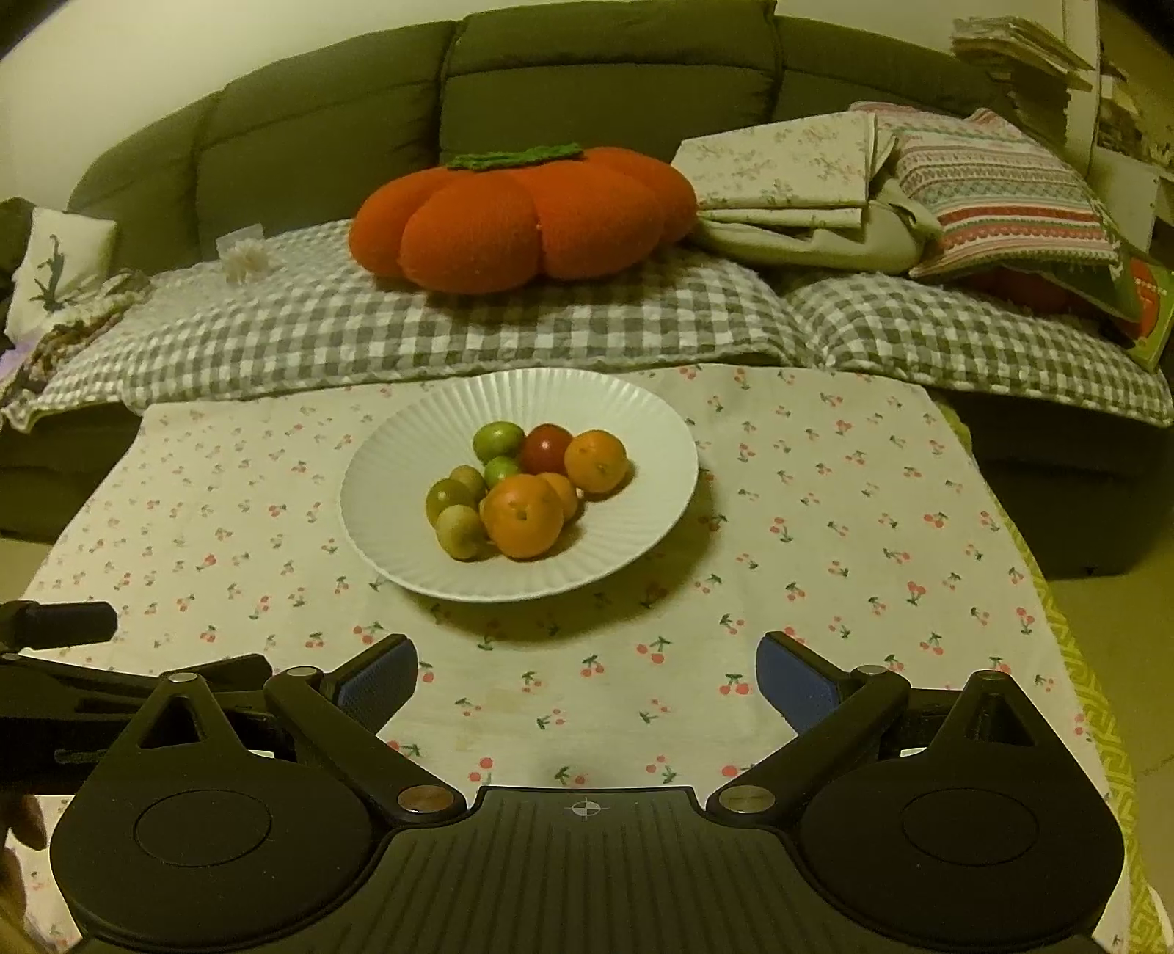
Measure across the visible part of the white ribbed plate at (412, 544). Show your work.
Real span ≈ 20.3 cm
Edge pixels: (341, 510), (697, 461)
Span in the image = sqrt((697 - 341)^2 + (510 - 461)^2) = 359 px
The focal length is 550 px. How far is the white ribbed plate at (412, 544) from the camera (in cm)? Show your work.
Distance from the camera = focal length * real span / span in the image = 550 * 20.3 / 359 = 31.1 cm
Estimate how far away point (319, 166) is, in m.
0.787
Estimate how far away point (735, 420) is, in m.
0.402
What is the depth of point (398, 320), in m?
0.461
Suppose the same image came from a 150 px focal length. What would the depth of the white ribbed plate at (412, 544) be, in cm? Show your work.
Distance from the camera = focal length * real span / span in the image = 150 * 20.3 / 359 = 8.5 cm
